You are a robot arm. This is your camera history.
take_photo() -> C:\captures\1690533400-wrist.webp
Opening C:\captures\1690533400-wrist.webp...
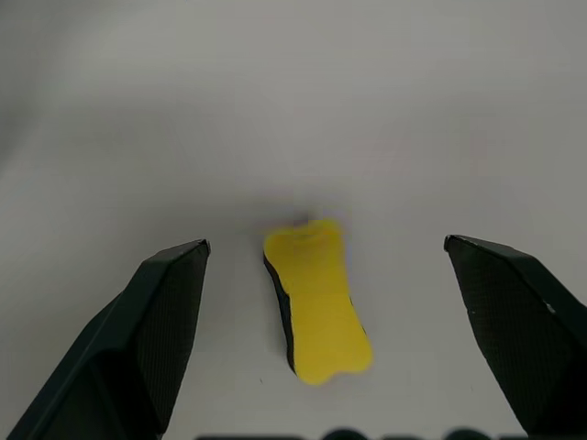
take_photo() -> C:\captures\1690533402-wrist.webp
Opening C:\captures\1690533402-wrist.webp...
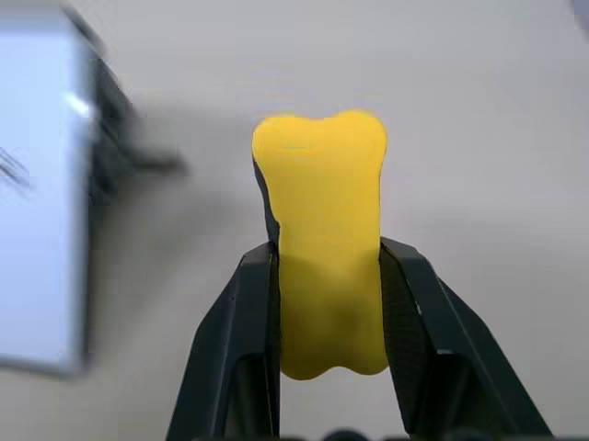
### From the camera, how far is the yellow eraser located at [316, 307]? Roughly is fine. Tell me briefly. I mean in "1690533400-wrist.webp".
Roughly 0.16 metres from the viewpoint.

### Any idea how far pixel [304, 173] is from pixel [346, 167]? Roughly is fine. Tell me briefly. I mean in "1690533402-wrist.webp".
Somewhere around 0.01 metres.

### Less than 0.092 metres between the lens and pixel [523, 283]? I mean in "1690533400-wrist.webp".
Yes

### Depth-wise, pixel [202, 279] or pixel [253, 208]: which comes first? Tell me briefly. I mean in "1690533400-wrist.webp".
pixel [202, 279]

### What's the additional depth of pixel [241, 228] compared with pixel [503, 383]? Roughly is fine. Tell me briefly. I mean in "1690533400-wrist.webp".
Roughly 0.10 metres.

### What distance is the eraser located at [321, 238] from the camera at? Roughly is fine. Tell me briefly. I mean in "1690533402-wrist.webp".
The camera is 0.09 metres from the eraser located at [321, 238].

